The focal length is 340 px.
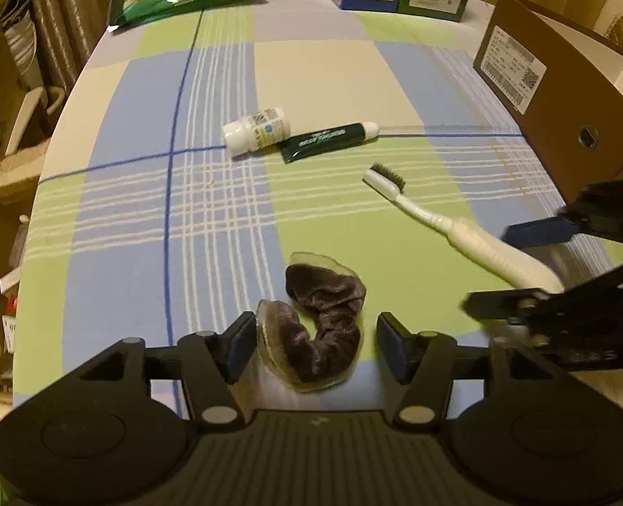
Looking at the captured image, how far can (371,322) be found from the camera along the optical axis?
0.185 meters

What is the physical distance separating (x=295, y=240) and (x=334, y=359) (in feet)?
0.299

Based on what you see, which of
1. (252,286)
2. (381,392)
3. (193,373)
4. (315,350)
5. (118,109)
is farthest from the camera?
(118,109)

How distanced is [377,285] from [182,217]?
13.1cm

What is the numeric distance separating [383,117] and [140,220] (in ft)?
0.706

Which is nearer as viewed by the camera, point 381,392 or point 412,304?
point 381,392

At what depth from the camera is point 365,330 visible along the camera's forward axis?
182 millimetres

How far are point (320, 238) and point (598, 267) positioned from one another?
24.8cm

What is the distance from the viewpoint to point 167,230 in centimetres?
20.4

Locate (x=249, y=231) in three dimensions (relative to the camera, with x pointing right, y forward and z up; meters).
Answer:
(-0.039, 0.209, 0.013)

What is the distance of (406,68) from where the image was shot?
32.2 centimetres

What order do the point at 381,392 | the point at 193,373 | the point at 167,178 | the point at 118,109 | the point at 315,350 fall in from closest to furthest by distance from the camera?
the point at 193,373
the point at 315,350
the point at 381,392
the point at 167,178
the point at 118,109

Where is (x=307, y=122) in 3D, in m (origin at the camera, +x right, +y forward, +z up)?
(-0.004, 0.262, 0.107)

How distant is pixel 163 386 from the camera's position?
154 mm

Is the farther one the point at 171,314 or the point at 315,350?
the point at 171,314

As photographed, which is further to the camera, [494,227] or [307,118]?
[307,118]

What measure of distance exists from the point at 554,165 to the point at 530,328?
21.2cm

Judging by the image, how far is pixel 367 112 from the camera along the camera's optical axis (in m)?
0.276

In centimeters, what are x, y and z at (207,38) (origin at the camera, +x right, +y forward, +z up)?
(-12.4, 32.2, 24.8)

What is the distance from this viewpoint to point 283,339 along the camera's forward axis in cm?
13.3

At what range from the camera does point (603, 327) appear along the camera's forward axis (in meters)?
0.107

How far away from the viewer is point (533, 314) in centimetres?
13.7

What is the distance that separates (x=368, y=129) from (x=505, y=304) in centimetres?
16.7
